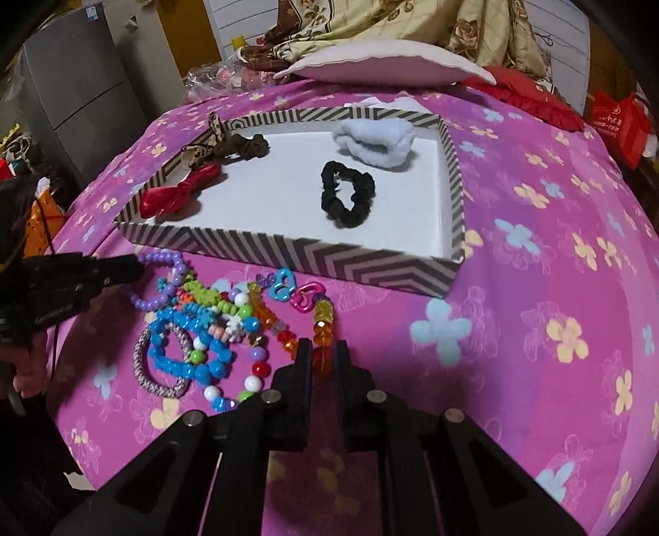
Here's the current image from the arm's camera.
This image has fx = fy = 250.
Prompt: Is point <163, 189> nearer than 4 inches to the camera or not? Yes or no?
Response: No.

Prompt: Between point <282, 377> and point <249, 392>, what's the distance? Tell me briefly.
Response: Point <282, 377> and point <249, 392> sit about 1.9 inches from each other.

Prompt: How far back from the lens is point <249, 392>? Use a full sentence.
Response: In this image, the depth of point <249, 392> is roughly 4.9 inches.

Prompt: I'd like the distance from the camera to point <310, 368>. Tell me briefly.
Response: Point <310, 368> is at a depth of 3.7 inches.

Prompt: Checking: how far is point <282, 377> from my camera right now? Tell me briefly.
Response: The image puts point <282, 377> at a depth of 3.5 inches.

